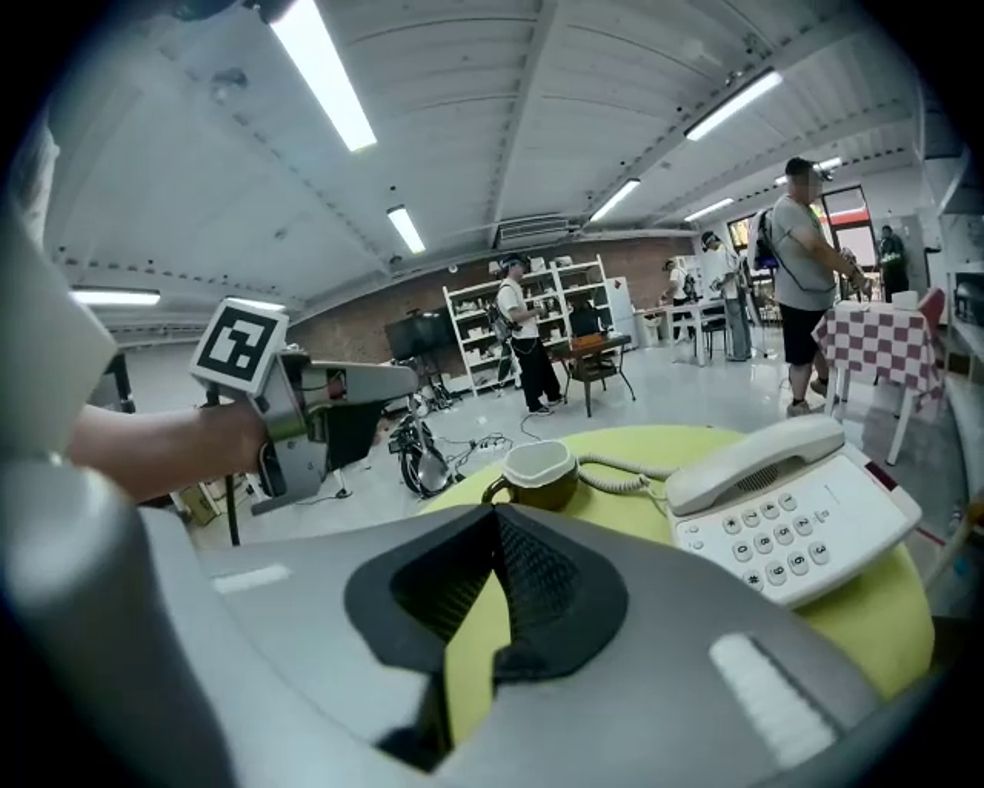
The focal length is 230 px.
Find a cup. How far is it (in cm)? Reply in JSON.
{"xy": [538, 477], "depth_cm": 24.9}
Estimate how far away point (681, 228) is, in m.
3.67
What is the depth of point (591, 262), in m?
3.92
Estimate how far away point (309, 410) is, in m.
0.14
